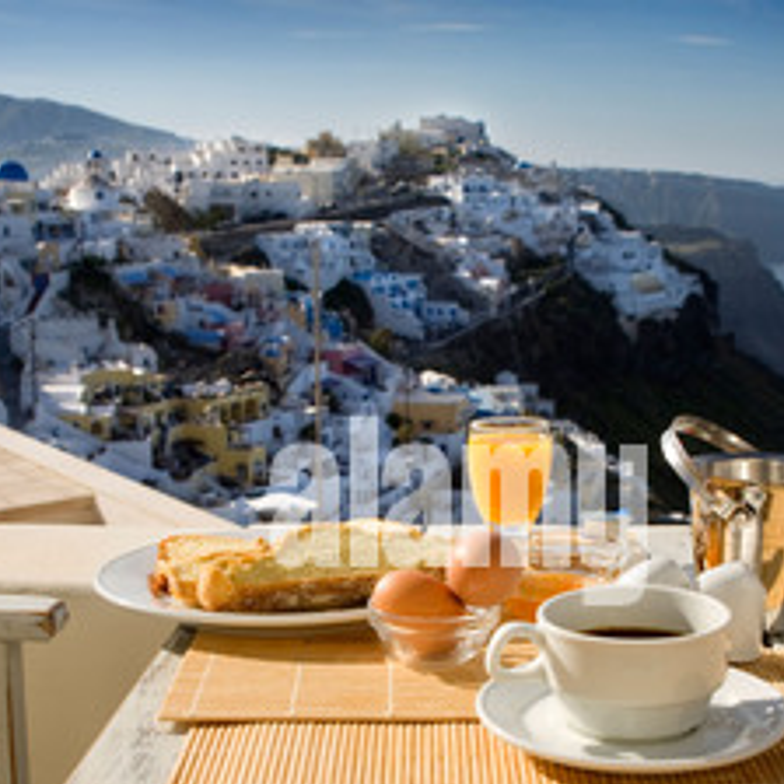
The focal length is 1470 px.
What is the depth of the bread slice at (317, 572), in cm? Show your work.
Opposite edges: (149, 576), (451, 550)
Actual size ≈ 21.0 cm
Apparent size = √((451 - 149)² + (576 - 550)²) = 303 px
Distance = focal length · actual size / apparent size = 1470 · 21.0 / 303 = 101.9 cm
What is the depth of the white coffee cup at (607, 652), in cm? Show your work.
Opposite edges: (486, 652), (729, 667)
Actual size ≈ 12.8 cm
Apparent size = √((729 - 486)² + (667 - 652)²) = 243 px
Distance = focal length · actual size / apparent size = 1470 · 12.8 / 243 = 77.4 cm
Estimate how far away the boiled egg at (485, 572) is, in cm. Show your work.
Opposite edges: (447, 568), (524, 568)
Actual size ≈ 5.0 cm
Apparent size = 524 - 447 = 77 px
Distance = focal length · actual size / apparent size = 1470 · 5.0 / 77 = 95.5 cm
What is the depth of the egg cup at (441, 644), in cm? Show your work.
Opposite edges: (369, 624), (499, 623)
Actual size ≈ 8.2 cm
Apparent size = √((499 - 369)² + (624 - 623)²) = 130 px
Distance = focal length · actual size / apparent size = 1470 · 8.2 / 130 = 92.7 cm
